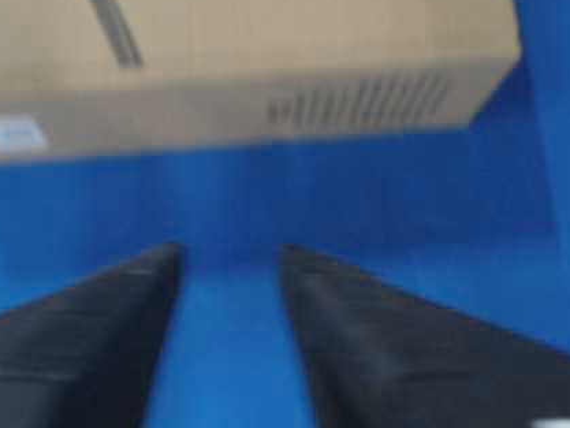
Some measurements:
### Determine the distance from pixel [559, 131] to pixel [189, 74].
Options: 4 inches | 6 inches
6 inches

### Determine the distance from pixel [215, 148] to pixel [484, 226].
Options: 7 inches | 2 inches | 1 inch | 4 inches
4 inches

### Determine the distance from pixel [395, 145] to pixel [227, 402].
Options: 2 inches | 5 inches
5 inches

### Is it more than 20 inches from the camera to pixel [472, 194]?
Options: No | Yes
No

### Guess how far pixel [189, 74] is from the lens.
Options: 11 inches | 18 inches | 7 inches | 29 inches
11 inches

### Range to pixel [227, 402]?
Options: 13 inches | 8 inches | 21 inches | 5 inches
13 inches

